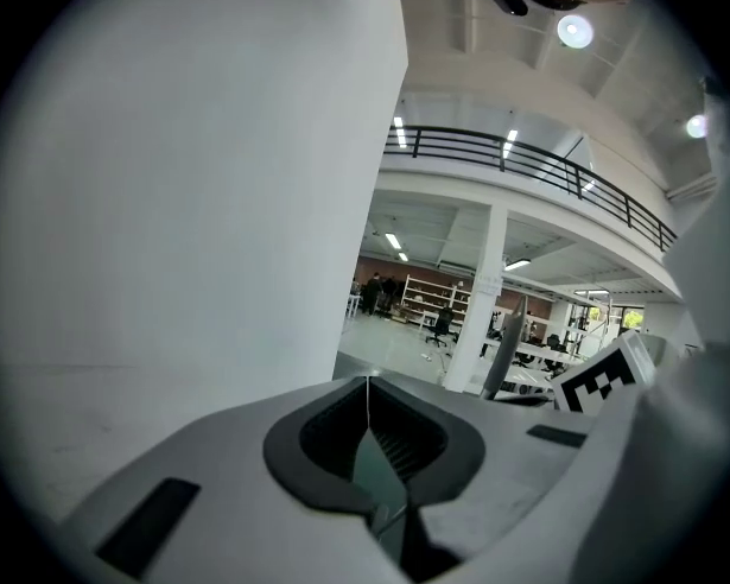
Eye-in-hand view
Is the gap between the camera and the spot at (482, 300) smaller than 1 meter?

No.

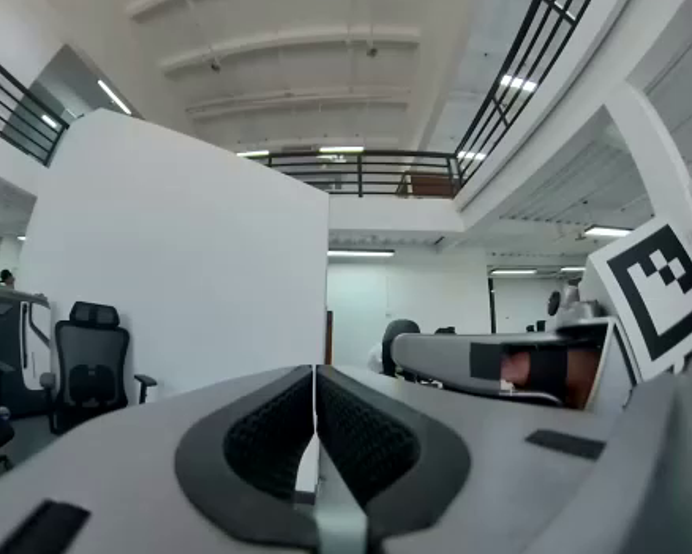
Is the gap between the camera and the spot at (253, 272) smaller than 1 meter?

No.

